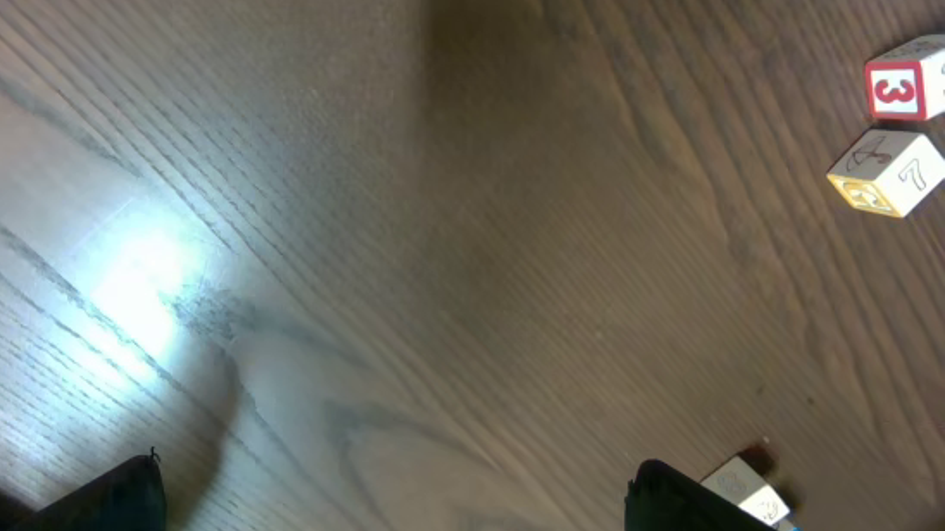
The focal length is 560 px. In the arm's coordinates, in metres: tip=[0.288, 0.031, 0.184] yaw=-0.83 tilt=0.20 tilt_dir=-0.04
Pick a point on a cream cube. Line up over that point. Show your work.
Cream cube: pixel (904, 74)
Where the gripper would land: (341, 236)
Offset right in the image ≈ 0.267 m
Offset up in the image ≈ 0.081 m
Image right, in the arm's axes = (cos(yaw), sin(yaw)) = (cos(-0.83), sin(-0.83)) = (0.675, -0.738)
Image up, in the arm's axes = (-sin(yaw), cos(yaw)) = (0.738, 0.675)
Move = offset right × image right + offset up × image up = 0.267 × (0.675, -0.738) + 0.081 × (0.738, 0.675) = (0.240, -0.142) m
New position = tip + move = (0.288, 0.031) + (0.240, -0.142) = (0.528, -0.111) m
Length of the move = √(0.240² + (-0.142)²) = 0.279 m
Lined up already (within 0.02 m)? 0.279 ≥ 0.02, so no
